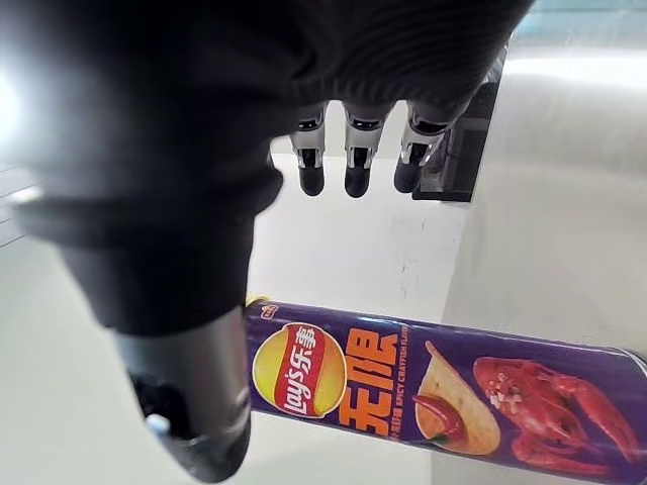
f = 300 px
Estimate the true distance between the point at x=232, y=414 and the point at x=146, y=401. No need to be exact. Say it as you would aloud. Two centimetres
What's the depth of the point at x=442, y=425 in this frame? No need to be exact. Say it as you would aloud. Twelve centimetres
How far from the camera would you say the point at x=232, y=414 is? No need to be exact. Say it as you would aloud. Eight centimetres
